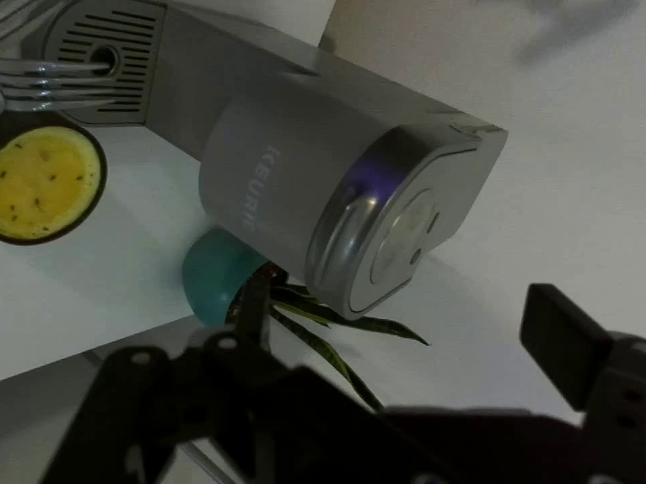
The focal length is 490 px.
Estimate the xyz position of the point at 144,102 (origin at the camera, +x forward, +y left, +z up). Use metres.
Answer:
(0.443, 0.161, 0.126)

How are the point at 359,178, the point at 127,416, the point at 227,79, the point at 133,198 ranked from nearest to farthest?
the point at 127,416
the point at 359,178
the point at 227,79
the point at 133,198

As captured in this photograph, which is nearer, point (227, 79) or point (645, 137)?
point (227, 79)

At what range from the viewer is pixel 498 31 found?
0.795 meters

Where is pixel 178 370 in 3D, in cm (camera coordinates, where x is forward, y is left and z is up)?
(10.6, 3.1, -2.8)

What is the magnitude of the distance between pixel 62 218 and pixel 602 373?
0.352 metres

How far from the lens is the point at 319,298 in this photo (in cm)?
27.5

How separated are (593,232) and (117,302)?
2.300 feet

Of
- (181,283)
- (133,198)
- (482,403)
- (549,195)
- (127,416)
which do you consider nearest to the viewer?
(127,416)

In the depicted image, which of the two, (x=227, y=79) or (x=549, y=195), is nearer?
(x=227, y=79)

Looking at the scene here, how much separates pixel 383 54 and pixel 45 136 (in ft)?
2.327

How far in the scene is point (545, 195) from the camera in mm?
804

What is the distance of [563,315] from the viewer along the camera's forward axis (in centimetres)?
13.5

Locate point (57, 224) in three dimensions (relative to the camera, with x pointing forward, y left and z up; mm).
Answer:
(349, 190, 12)

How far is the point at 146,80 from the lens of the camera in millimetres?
433

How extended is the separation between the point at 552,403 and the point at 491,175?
15.98 inches

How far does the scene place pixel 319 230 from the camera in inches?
10.11

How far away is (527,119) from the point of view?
797 millimetres

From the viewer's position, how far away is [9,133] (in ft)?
0.959

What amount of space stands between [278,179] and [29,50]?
23.1 centimetres

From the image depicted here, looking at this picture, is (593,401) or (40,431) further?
(40,431)

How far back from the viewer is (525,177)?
0.814 m

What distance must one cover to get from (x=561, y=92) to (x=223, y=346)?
798mm
